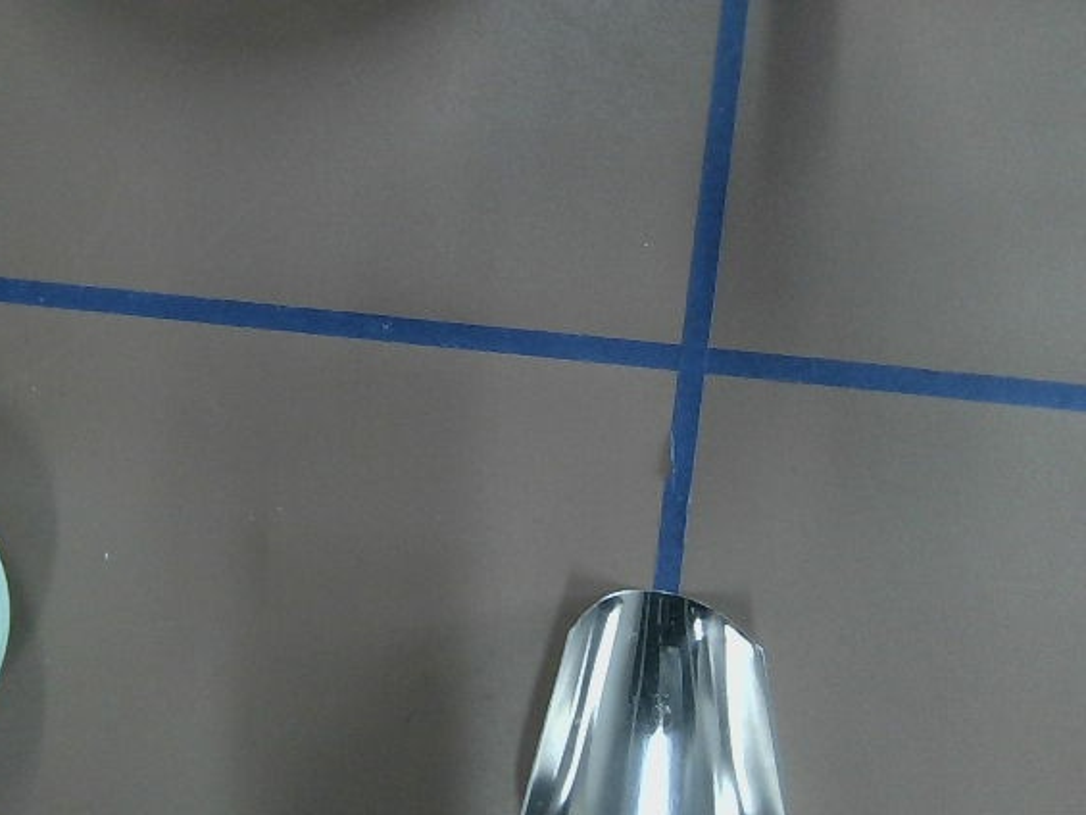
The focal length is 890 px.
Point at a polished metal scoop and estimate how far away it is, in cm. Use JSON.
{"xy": [654, 767], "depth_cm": 31.5}
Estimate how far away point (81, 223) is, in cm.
35.3
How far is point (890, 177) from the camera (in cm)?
33.2
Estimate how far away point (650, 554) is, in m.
0.339
